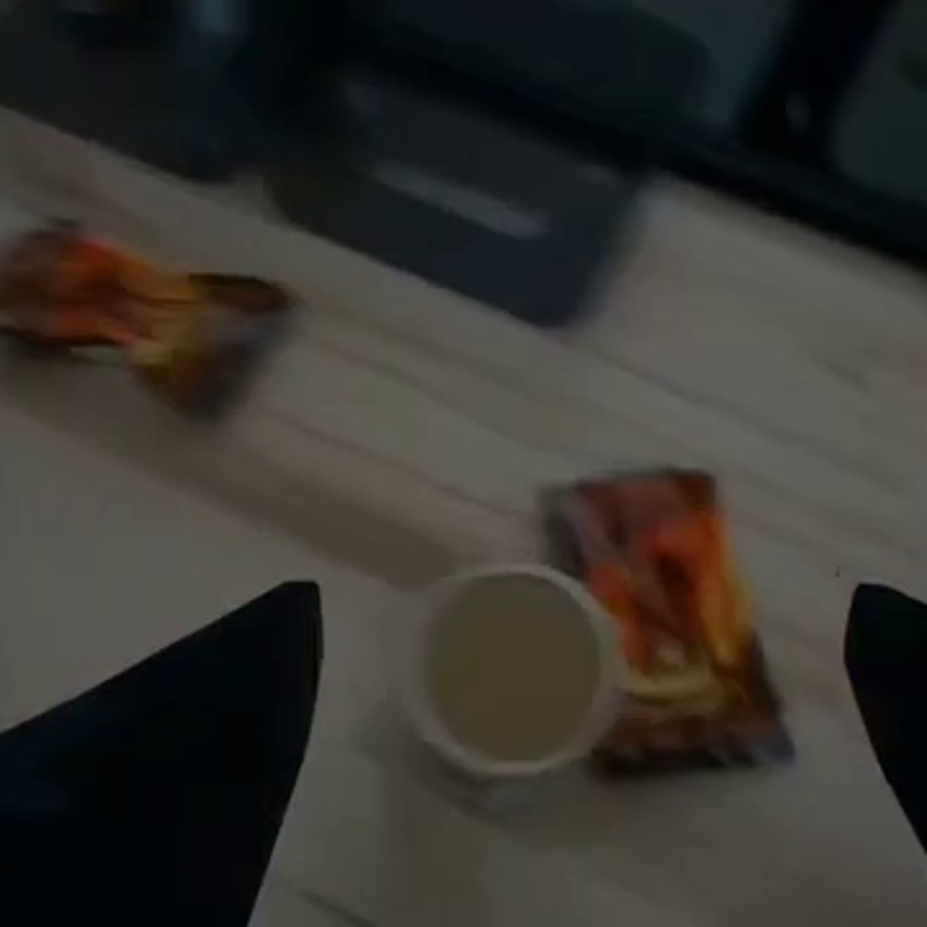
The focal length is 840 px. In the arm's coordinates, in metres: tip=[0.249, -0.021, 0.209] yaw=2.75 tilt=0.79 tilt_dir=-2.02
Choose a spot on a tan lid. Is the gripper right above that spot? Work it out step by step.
Tan lid: pixel (511, 668)
Where the gripper would land: (529, 734)
Offset right in the picture ≈ -0.005 m
Offset up in the picture ≈ 0.017 m
Picture right, in the arm's axes = (cos(yaw), sin(yaw)) = (cos(2.75), sin(2.75)) = (-0.924, 0.382)
Picture up, in the arm's axes = (-sin(yaw), cos(yaw)) = (-0.382, -0.924)
Move = offset right * picture right + offset up * picture up = -0.005 * (-0.924, 0.382) + 0.017 * (-0.382, -0.924) = (-0.002, -0.018) m
Target = tip + move = (0.249, -0.021) + (-0.002, -0.018) = (0.247, -0.039) m
Length of the move = sqrt((-0.002)^2 + (-0.018)^2) = 0.018 m
Lined up (within 0.02 m)? 0.018 < 0.02, so yes
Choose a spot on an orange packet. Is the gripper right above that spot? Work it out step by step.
Orange packet: pixel (678, 619)
Where the gripper would land: (529, 734)
Offset right in the picture ≈ 0.067 m
Offset up in the picture ≈ 0.058 m
Picture right, in the arm's axes = (cos(yaw), sin(yaw)) = (cos(2.75), sin(2.75)) = (-0.924, 0.382)
Picture up, in the arm's axes = (-sin(yaw), cos(yaw)) = (-0.382, -0.924)
Move = offset right * picture right + offset up * picture up = 0.067 * (-0.924, 0.382) + 0.058 * (-0.382, -0.924) = (-0.084, -0.028) m
Target = tip + move = (0.249, -0.021) + (-0.084, -0.028) = (0.165, -0.049) m
Length of the move = sqrt((-0.084)^2 + (-0.028)^2) = 0.089 m
Lined up (within 0.02 m)? 0.089 >= 0.02, so no
